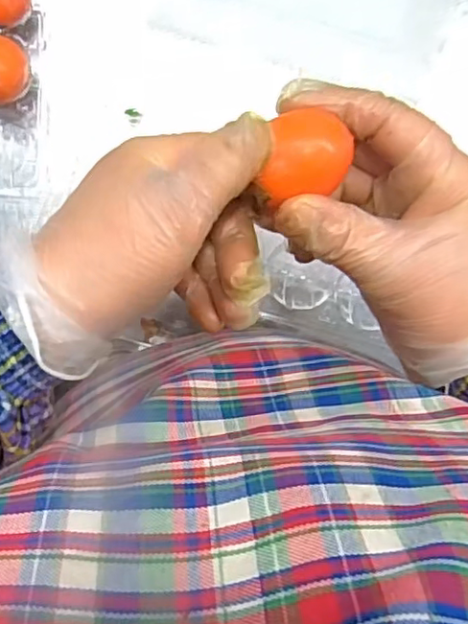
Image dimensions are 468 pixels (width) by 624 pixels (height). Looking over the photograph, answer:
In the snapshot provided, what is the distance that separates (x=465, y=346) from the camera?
252 millimetres

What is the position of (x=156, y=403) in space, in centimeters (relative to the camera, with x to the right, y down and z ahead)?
(-3.2, 3.7, 23.9)

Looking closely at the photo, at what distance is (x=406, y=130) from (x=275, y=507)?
15.6 centimetres

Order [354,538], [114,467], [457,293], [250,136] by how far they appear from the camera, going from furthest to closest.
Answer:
[457,293] → [250,136] → [114,467] → [354,538]

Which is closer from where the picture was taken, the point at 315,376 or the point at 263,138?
the point at 263,138

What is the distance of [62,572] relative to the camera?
0.498 feet

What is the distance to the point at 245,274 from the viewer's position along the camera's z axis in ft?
0.840

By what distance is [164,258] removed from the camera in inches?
8.30

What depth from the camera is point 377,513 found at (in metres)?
0.172

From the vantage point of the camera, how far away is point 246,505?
0.579 ft

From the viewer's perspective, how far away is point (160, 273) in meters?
0.213

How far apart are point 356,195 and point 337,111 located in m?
0.047

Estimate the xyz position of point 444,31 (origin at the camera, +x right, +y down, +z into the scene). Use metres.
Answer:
(0.144, -0.194, 0.443)

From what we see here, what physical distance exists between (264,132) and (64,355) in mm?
111

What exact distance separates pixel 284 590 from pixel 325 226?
140 millimetres

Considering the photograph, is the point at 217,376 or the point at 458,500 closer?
the point at 458,500

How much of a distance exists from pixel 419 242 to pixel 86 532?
16.6 cm

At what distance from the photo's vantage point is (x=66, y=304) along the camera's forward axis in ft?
0.685

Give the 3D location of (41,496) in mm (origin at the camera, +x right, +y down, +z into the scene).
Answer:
(-59, 57, 176)

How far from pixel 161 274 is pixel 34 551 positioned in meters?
0.101

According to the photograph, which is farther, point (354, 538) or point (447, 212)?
point (447, 212)

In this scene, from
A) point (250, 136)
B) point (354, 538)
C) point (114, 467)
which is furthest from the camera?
point (250, 136)

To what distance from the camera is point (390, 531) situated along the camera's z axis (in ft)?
0.547
